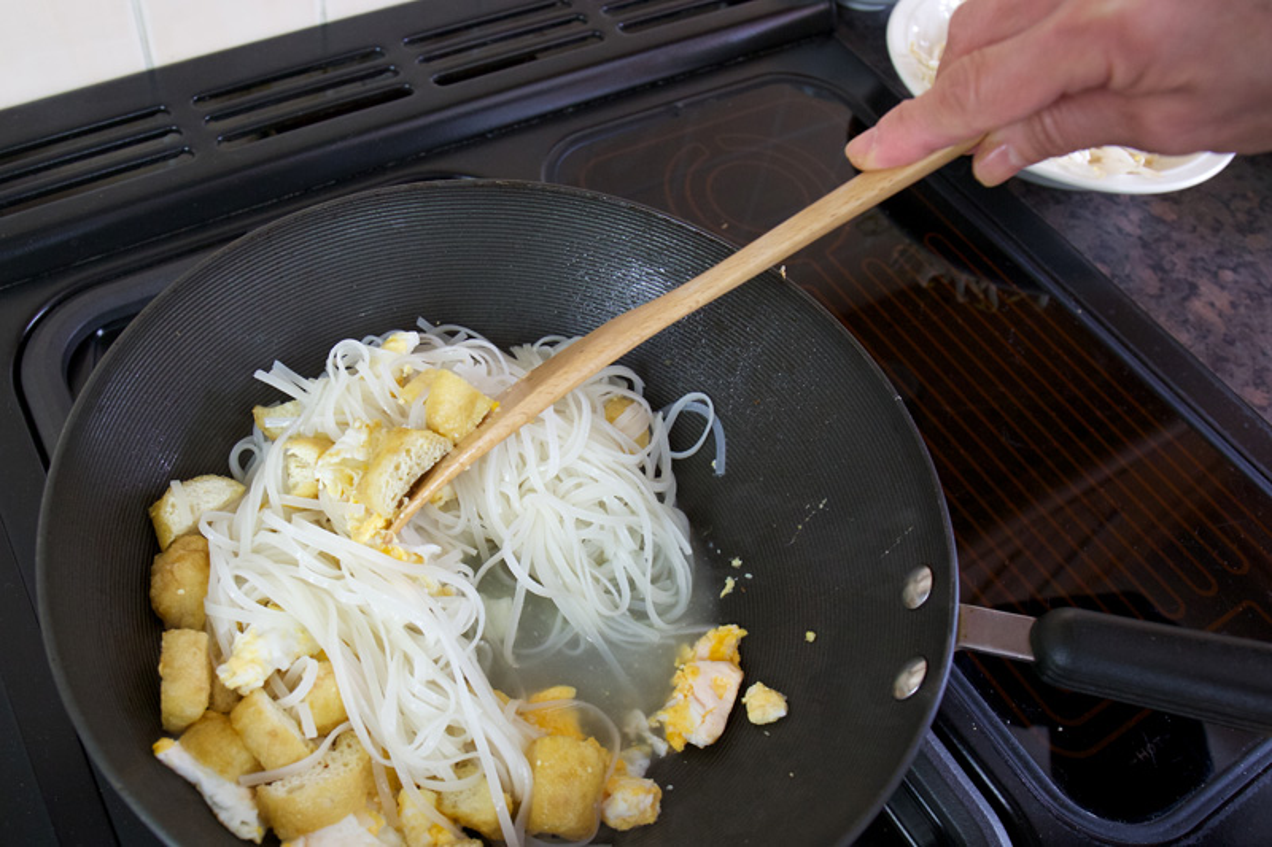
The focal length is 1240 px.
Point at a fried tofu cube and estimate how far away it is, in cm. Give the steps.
Location: (320, 790)
Opposite edges: (269, 822), (369, 758)
Apparent size = sqrt((369 - 269)**2 + (822 - 758)**2) = 119 px
Real size ~ 3.3 cm
Depth = focal length * real size / apparent size = 1240 * 3.3 / 119 = 34.4 cm
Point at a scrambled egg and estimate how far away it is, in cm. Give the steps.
Location: (703, 690)
Opposite edges: (678, 750), (732, 625)
Apparent size = sqrt((732 - 678)**2 + (750 - 625)**2) = 136 px
Real size ~ 4.3 cm
Depth = focal length * real size / apparent size = 1240 * 4.3 / 136 = 39.2 cm
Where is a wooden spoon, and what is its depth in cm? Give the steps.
Location: (667, 313)
Opposite edges: (390, 528), (977, 142)
Apparent size = sqrt((977 - 390)**2 + (528 - 142)**2) = 703 px
Real size ~ 22.2 cm
Depth = focal length * real size / apparent size = 1240 * 22.2 / 703 = 39.2 cm
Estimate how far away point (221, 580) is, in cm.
38.0
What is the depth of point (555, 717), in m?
0.396
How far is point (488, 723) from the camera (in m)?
0.384
